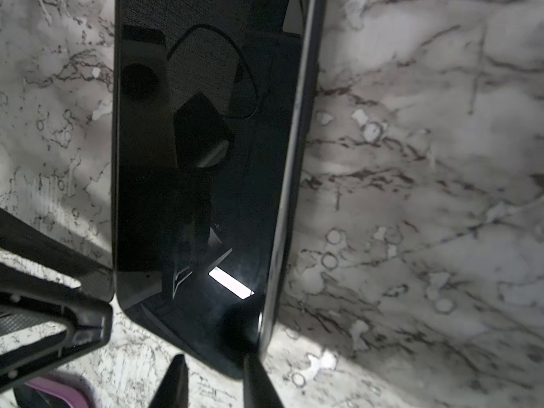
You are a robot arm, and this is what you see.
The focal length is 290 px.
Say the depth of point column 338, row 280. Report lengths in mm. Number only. 104
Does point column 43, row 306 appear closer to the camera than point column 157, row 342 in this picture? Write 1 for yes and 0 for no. 1
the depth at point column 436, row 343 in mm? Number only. 100
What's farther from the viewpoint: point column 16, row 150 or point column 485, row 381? point column 16, row 150
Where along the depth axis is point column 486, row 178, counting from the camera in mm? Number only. 89
